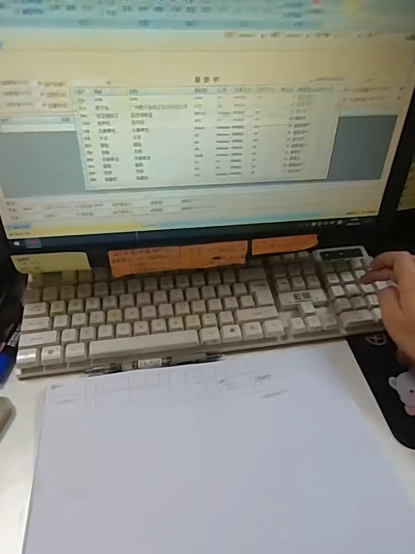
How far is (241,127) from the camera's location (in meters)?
0.377

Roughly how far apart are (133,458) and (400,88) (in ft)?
1.381

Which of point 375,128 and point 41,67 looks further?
point 375,128

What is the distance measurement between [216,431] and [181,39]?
1.130 ft

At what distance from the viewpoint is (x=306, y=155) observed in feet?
1.318

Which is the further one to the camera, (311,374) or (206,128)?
(311,374)

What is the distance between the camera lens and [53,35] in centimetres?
31.0

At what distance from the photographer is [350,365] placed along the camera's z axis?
0.427m

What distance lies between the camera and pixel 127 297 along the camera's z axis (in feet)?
1.489

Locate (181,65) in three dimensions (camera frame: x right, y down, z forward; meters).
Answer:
(-0.023, -0.181, 0.338)

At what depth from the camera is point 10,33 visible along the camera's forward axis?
1.001 feet

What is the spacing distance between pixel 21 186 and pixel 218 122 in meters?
0.198

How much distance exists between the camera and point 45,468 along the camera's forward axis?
33.3 cm

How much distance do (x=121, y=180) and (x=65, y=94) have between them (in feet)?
0.287

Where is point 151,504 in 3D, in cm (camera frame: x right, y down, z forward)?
(-4.6, 18.7, 32.2)

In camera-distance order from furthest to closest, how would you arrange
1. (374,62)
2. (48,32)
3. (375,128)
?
(375,128) > (374,62) > (48,32)

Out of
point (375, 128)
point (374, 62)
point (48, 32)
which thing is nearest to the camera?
point (48, 32)

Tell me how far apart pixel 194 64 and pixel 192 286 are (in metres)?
0.233

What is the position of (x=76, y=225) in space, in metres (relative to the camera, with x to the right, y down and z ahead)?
(-0.136, -0.053, 0.407)

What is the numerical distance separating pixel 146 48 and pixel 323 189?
0.225 metres

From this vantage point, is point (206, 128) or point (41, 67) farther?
point (206, 128)

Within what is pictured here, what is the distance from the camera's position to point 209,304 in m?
0.454

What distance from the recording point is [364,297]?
18.62 inches
